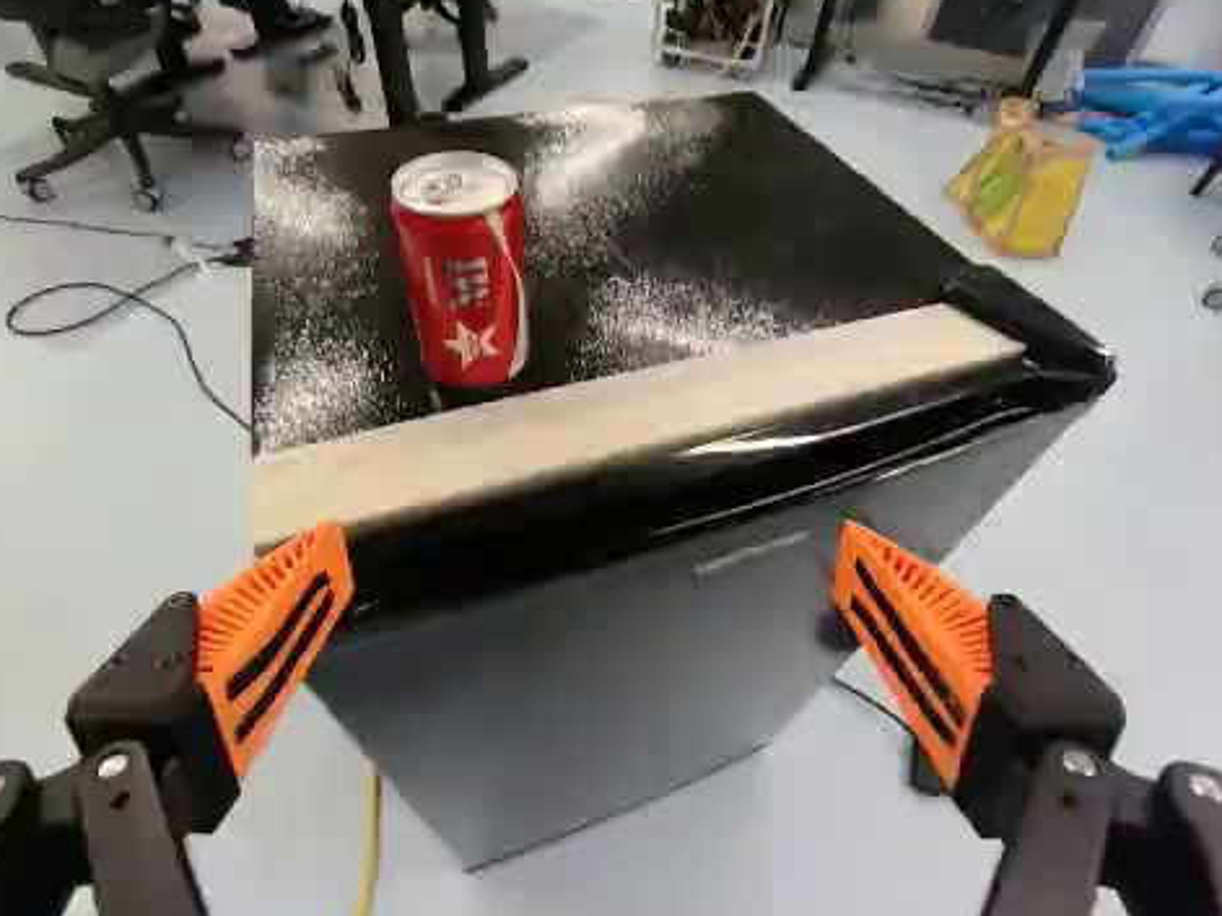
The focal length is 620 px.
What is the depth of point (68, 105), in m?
2.30
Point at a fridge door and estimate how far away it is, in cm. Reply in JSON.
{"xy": [592, 668], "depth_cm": 39.6}
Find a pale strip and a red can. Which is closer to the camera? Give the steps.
Pale strip: at (644, 424), depth ≈ 31.6 cm
Red can: at (463, 271), depth ≈ 28.2 cm
Depths: 28.2 < 31.6
Answer: red can
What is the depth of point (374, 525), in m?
0.28
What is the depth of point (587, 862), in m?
0.83
